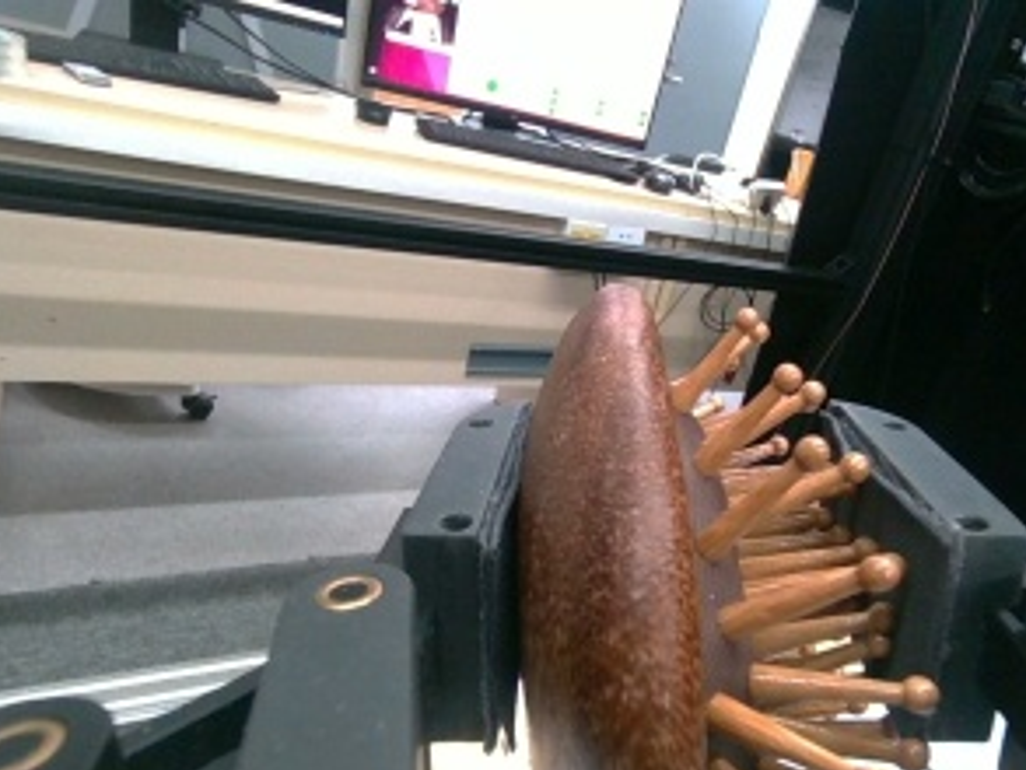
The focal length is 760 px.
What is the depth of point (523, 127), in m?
1.560
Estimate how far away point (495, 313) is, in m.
1.412
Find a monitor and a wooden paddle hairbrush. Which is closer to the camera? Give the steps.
Monitor: pixel (548, 61), depth ≈ 151.1 cm
Wooden paddle hairbrush: pixel (649, 673), depth ≈ 6.7 cm
Comparison: 6.7 < 151.1
Answer: wooden paddle hairbrush
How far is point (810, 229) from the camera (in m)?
1.288
